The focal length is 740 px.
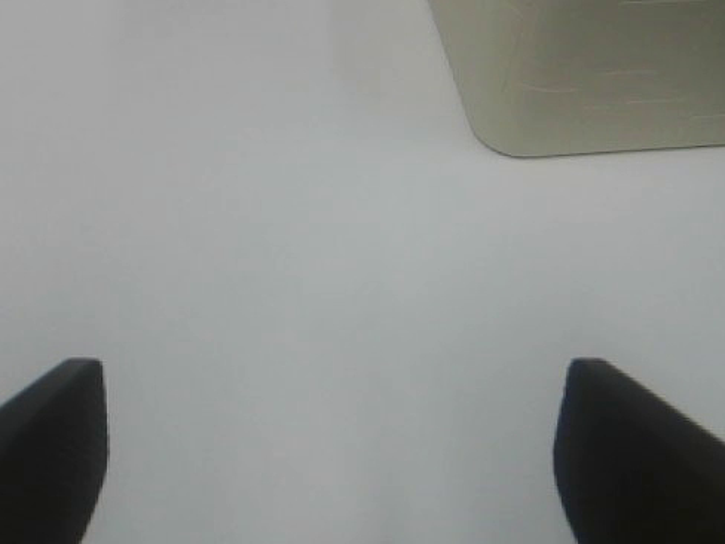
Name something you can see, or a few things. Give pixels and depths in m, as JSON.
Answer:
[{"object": "beige bin", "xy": [600, 24], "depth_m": 0.363}]

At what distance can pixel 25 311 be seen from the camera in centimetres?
37.5

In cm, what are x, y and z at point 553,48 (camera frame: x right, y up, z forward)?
(9.7, 11.4, 37.6)

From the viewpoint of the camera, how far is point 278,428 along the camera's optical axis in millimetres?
355

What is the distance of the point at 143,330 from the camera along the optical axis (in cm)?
37.5

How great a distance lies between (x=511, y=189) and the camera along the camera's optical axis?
446 mm

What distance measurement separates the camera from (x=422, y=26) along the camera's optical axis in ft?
1.704

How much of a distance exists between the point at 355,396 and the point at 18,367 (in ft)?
0.536

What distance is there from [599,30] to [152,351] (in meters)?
0.273

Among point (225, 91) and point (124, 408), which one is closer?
point (124, 408)

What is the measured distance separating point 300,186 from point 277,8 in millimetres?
162

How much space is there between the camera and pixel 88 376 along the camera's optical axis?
0.109 meters

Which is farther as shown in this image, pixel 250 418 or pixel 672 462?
pixel 250 418

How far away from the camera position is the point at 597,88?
0.406 m

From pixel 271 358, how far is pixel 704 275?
0.801 feet

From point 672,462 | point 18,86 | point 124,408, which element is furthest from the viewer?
point 18,86

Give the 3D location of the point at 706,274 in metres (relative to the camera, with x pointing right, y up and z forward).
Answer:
(0.190, -0.001, 0.425)

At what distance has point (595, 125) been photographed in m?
0.436
